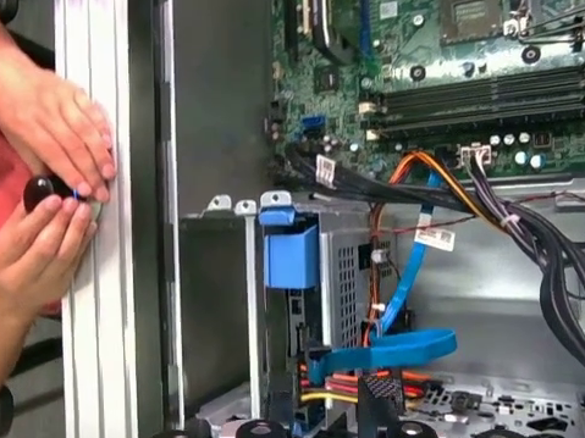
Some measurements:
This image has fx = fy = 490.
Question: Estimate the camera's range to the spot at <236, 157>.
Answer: 342 mm

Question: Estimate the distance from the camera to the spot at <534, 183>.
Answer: 321 mm

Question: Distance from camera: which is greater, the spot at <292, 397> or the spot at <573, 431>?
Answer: The spot at <573, 431>

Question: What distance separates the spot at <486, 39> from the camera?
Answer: 330 mm

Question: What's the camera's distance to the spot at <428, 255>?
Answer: 369 mm

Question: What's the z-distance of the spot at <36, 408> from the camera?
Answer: 1627 mm

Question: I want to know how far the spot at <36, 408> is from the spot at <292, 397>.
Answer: 1723 mm

